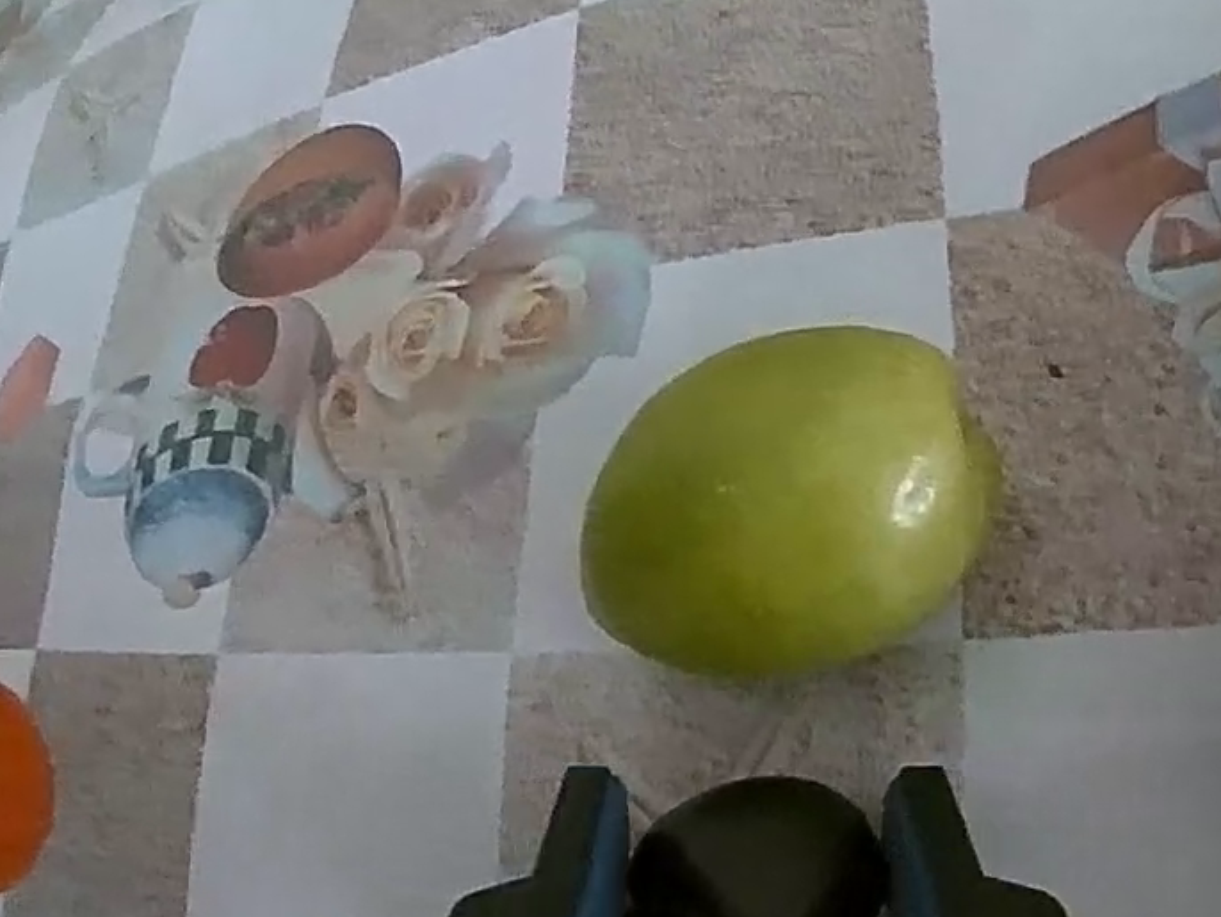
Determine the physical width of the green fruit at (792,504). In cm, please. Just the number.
4.8

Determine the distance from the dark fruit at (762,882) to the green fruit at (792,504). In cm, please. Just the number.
4.0

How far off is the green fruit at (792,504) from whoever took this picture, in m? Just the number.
0.111

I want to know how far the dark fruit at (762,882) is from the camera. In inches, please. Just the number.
4.4

